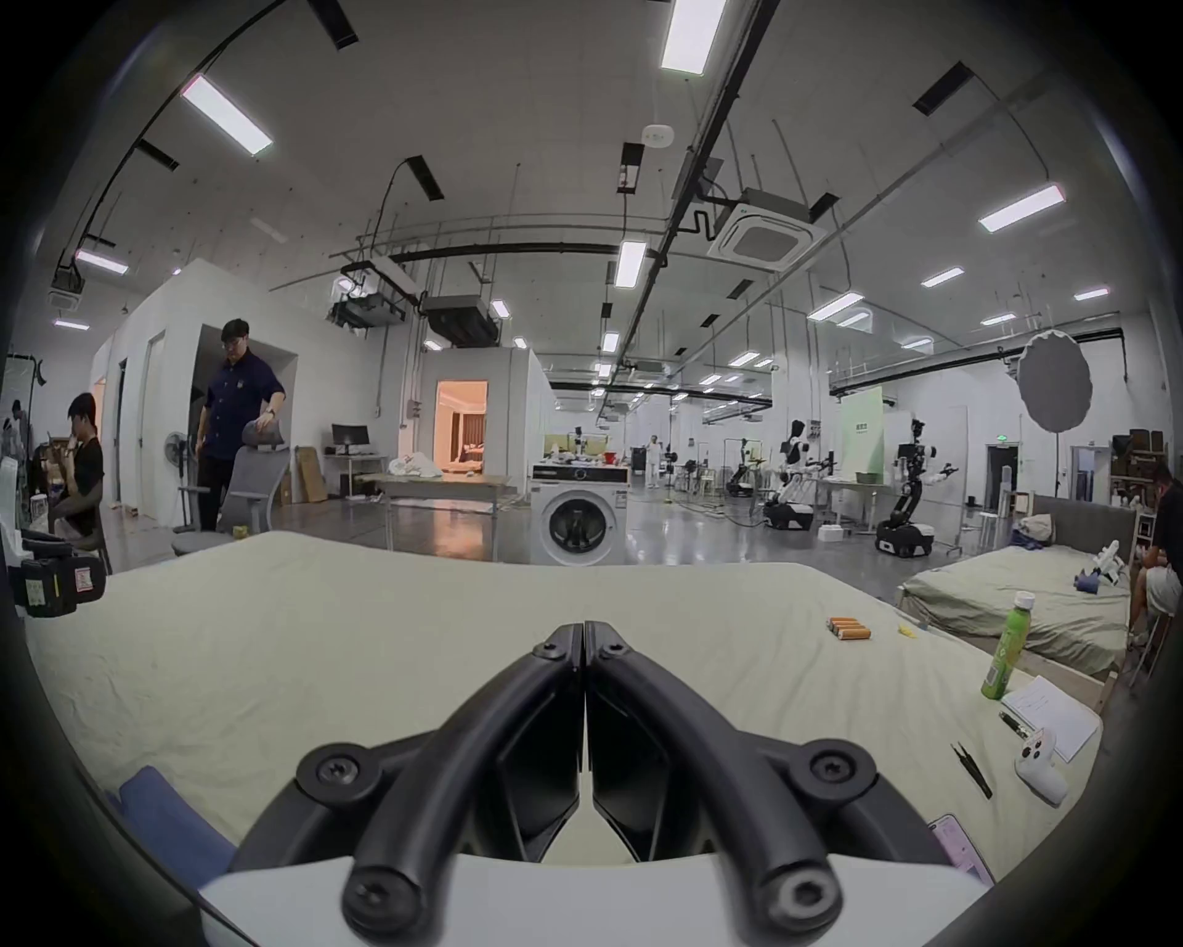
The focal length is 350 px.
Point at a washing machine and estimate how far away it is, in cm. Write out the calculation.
Position in the image: (577, 504)
Edges: (531, 514), (625, 514)
Apparent size = 625 - 531 = 94 px
Actual size ≈ 56.6 cm
Distance from the camera = focal length · actual size / apparent size = 350 · 56.6 / 94 = 210.7 cm
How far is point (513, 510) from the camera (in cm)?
542.7
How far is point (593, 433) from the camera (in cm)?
787.0
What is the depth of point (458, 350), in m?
6.665
